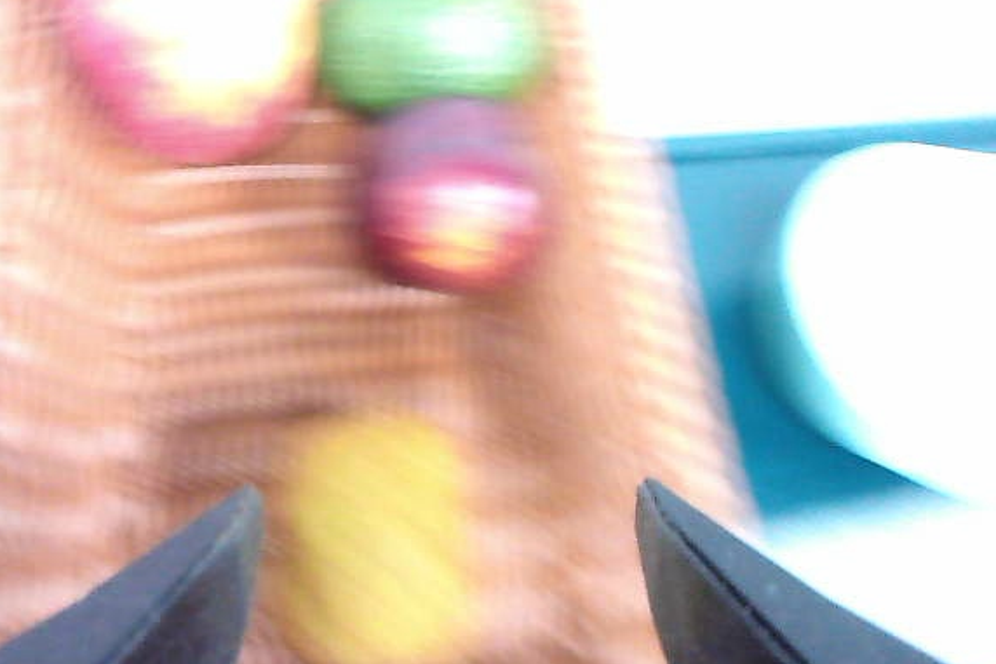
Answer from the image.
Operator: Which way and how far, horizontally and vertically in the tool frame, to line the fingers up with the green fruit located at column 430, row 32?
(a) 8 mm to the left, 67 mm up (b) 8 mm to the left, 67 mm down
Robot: (a)
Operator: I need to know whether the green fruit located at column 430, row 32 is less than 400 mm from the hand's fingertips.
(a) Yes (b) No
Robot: (a)
